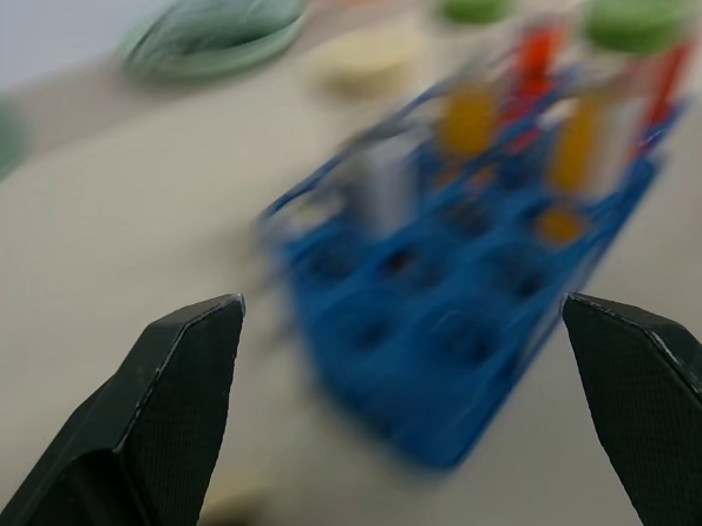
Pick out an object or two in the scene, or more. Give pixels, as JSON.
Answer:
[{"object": "rack", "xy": [454, 363]}]

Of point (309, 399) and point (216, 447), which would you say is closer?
point (216, 447)

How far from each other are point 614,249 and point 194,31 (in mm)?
468

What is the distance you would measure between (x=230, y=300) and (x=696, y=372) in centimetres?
8.2

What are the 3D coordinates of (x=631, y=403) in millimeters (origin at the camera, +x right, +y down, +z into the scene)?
(47, 23, 76)

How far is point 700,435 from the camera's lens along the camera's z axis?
0.198 ft

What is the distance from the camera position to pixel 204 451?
0.080 metres

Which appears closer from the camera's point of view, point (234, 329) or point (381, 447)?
point (234, 329)

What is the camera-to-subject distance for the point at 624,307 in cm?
8.5

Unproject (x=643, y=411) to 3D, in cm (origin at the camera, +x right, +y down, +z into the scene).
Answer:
(4.7, 2.4, 7.2)

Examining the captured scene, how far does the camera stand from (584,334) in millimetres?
93

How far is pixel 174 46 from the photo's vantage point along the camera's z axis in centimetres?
50.1

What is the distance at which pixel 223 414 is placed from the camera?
0.090 metres

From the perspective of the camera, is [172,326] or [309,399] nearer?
[172,326]

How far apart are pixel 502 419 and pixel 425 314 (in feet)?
0.185

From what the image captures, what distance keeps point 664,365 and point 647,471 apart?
0.059 feet

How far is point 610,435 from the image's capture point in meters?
0.082

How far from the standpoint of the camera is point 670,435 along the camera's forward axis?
0.217 ft
